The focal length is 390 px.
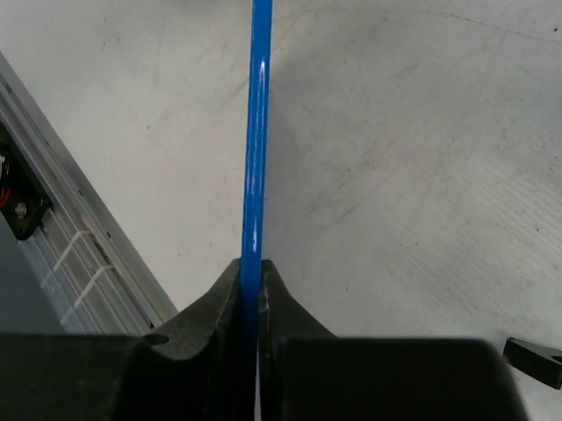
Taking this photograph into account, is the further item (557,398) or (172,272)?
(172,272)

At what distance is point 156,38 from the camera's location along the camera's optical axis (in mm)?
389

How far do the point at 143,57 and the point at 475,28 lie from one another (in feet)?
0.99

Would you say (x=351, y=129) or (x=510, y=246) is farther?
(x=351, y=129)

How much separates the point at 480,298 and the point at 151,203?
290mm

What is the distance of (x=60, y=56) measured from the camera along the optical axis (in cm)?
45.9

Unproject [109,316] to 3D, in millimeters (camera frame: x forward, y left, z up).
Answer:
(397, 179, -111)

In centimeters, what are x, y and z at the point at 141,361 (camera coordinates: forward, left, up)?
(4.1, 1.5, -1.6)

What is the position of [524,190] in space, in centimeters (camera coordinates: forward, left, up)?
(24.0, -14.8, 1.2)

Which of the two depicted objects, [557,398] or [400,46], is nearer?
[557,398]

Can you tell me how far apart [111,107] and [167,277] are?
19.5cm

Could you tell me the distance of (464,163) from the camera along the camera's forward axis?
0.26m

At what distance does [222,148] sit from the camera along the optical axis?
343 millimetres

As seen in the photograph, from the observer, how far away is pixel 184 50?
371 millimetres

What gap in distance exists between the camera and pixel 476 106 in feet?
0.84

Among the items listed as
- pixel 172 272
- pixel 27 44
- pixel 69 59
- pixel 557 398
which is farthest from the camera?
pixel 27 44

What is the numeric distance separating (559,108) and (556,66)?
0.03 meters

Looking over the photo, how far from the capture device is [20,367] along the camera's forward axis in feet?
0.11

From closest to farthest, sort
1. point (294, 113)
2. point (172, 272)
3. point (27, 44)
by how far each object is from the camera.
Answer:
1. point (294, 113)
2. point (172, 272)
3. point (27, 44)

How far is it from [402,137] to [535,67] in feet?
0.28

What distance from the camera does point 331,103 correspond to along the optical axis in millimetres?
301

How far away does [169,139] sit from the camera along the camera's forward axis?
37.2 centimetres

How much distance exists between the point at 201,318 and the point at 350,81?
249 mm
